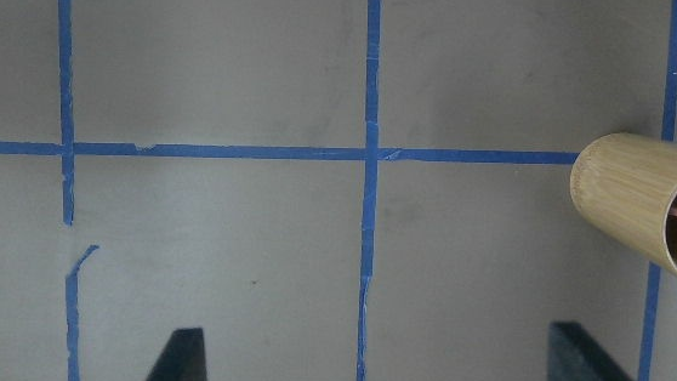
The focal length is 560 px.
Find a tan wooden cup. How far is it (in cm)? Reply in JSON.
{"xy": [629, 178], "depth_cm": 37.2}
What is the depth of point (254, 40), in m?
0.44
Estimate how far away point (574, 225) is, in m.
0.46
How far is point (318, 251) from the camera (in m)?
0.46
